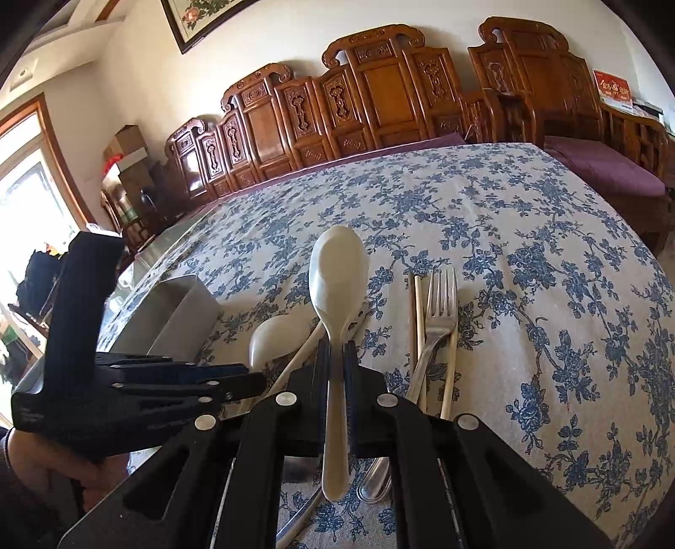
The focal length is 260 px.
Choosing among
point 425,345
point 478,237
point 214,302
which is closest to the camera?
point 425,345

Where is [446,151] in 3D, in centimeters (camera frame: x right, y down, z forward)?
(25.2, -30.4, 49.9)

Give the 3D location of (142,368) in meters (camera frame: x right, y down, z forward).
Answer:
(-0.134, 0.058, 0.136)

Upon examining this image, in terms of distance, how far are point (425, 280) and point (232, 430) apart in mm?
205

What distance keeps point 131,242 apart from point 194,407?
199.0 centimetres

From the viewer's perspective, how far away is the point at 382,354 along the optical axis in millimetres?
187

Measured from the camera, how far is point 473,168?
38.9 cm

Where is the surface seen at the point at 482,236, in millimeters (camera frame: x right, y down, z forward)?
(159, -53, 247)

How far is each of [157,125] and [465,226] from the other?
7.574 feet

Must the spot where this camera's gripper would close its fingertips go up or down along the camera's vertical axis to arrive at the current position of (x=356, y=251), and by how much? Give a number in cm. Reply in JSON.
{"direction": "up", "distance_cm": 5.4}

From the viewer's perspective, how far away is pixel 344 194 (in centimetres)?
46.1

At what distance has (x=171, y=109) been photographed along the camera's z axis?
1.311m

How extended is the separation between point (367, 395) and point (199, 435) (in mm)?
57

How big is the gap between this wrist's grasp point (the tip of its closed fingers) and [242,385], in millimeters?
82

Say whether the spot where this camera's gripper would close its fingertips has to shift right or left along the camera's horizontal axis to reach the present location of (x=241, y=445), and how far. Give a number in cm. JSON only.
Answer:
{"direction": "left", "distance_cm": 2.7}

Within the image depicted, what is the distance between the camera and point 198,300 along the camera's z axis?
0.268 m

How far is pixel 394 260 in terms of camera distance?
10.53 inches

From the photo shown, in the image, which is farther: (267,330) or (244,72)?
(244,72)

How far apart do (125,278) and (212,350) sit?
740mm

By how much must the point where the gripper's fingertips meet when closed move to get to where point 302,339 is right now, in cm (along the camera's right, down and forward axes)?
(-3.0, 1.0, 9.0)

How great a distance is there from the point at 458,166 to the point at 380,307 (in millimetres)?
361

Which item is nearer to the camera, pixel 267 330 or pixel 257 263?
pixel 267 330

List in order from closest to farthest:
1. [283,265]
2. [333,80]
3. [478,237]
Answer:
[478,237], [283,265], [333,80]

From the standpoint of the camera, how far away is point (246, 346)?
24.3 centimetres

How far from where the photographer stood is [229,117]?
1272 mm

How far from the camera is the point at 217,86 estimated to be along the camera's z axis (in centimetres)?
116.8

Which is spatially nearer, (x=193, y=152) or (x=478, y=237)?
(x=478, y=237)
